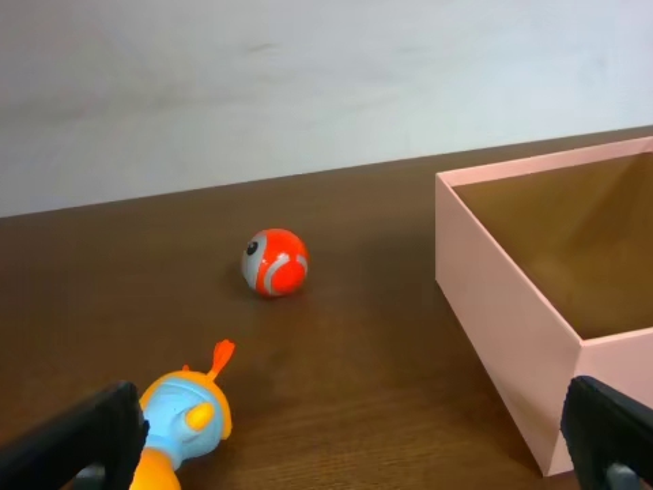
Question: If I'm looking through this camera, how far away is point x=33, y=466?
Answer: 67 mm

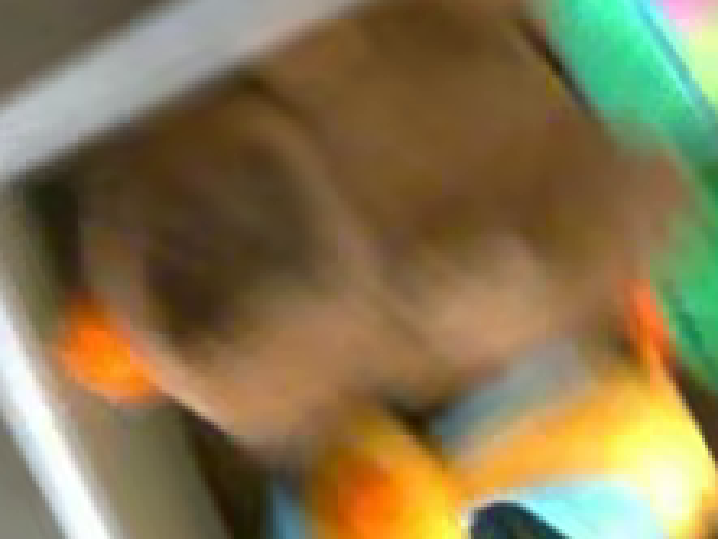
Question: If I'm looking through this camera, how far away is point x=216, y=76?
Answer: 215 mm

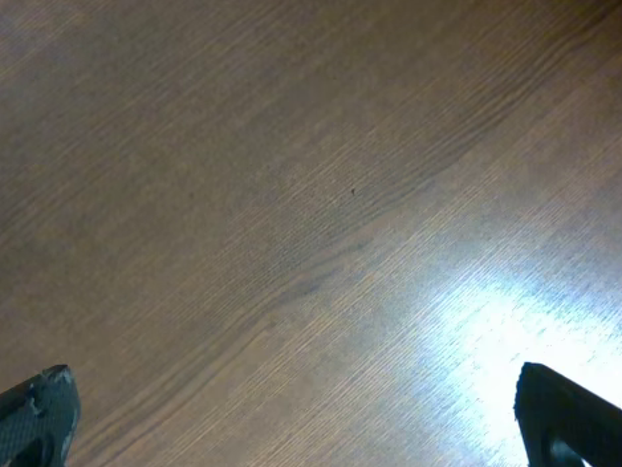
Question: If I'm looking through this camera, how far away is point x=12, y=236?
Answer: 302 mm

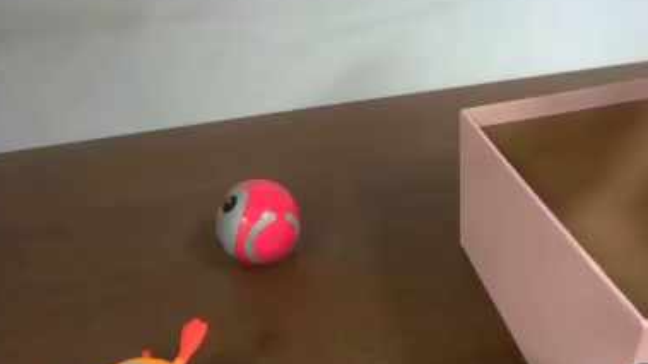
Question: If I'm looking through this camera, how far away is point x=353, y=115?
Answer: 603 mm

